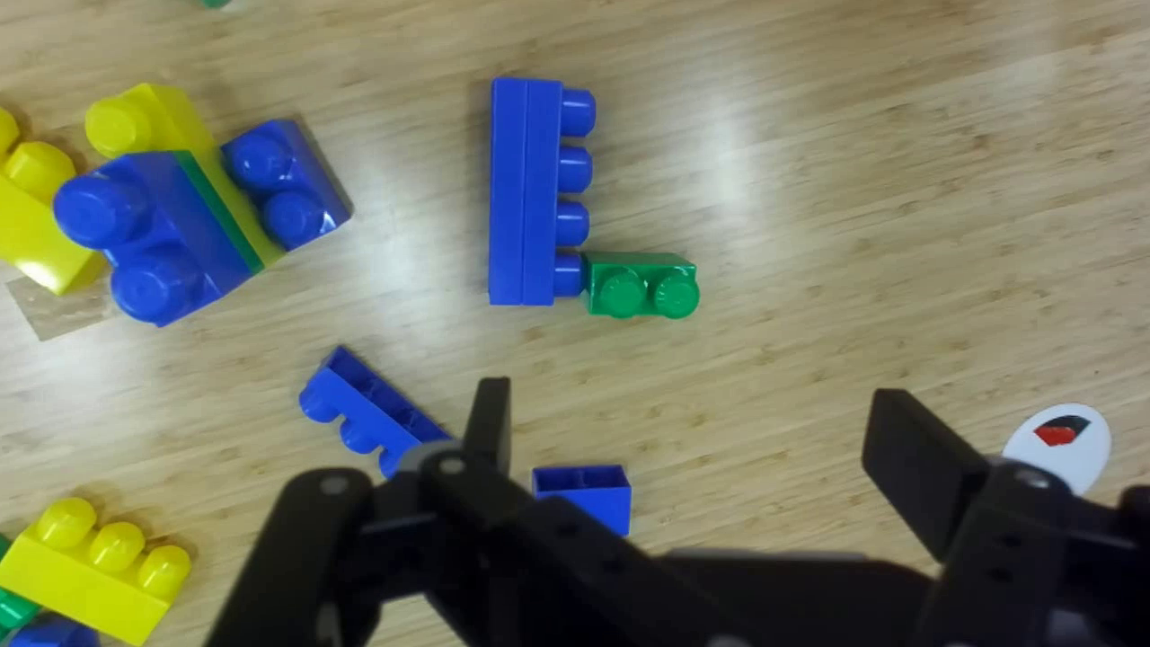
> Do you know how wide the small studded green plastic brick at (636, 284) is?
1.5 inches.
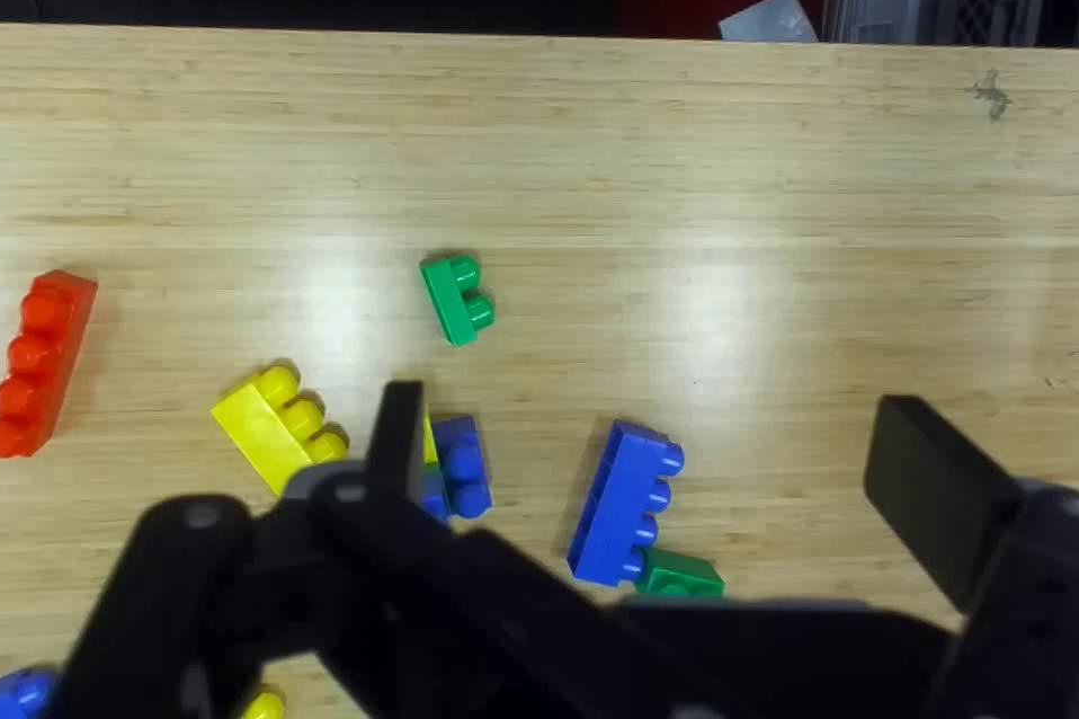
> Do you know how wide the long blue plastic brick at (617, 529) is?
2.3 inches.
